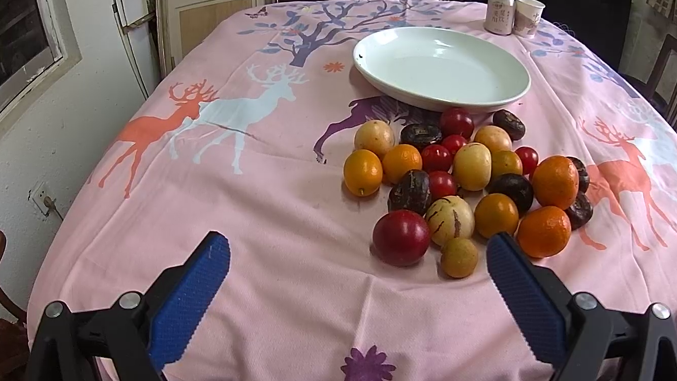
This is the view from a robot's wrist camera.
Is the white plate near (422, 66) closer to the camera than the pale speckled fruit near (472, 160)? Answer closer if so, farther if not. farther
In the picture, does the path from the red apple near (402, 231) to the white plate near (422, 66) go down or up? up
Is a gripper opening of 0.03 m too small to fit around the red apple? Yep
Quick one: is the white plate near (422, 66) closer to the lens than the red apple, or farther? farther
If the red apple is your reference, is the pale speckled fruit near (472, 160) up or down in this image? up
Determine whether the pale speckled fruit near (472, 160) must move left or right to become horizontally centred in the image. left
